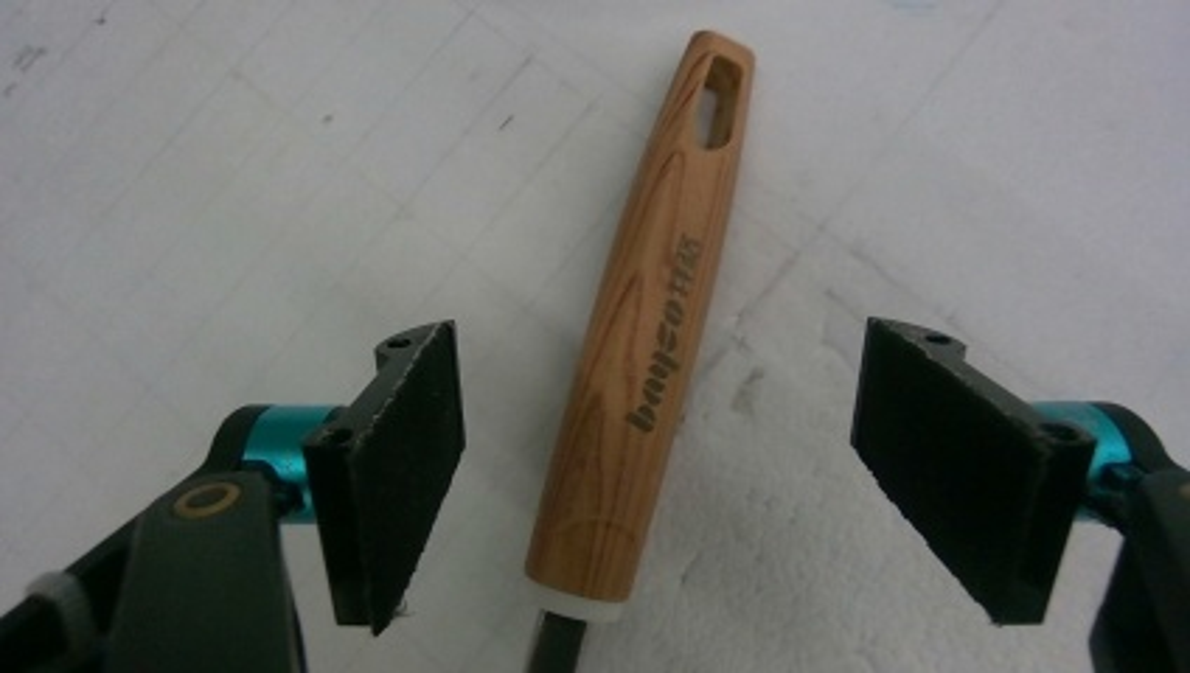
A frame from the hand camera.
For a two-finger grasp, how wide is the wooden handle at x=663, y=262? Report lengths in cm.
Width-wise, the wooden handle at x=663, y=262 comes in at 2.1 cm.
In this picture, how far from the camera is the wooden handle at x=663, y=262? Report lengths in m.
The wooden handle at x=663, y=262 has a depth from the camera of 0.118 m.
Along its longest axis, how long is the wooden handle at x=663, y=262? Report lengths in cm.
The longest visible dimension of the wooden handle at x=663, y=262 is 11.3 cm.
